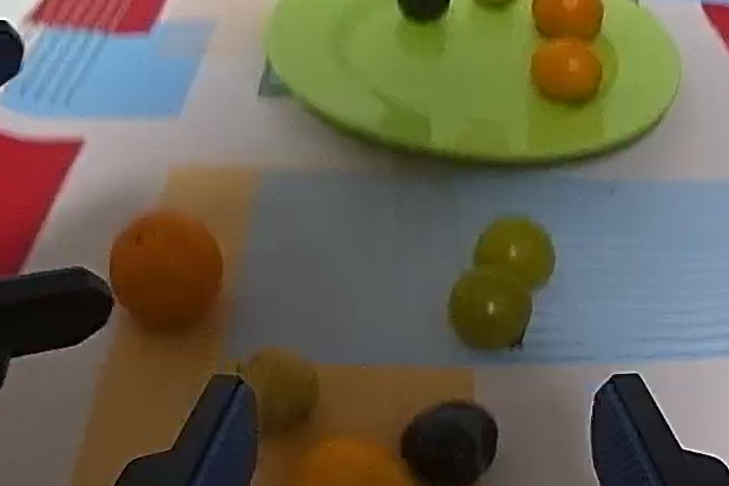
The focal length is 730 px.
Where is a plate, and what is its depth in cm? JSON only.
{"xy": [474, 91], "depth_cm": 36.1}
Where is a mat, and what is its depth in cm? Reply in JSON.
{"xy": [572, 454], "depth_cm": 21.6}
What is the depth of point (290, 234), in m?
0.283
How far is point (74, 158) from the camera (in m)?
0.312
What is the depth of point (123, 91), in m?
0.355
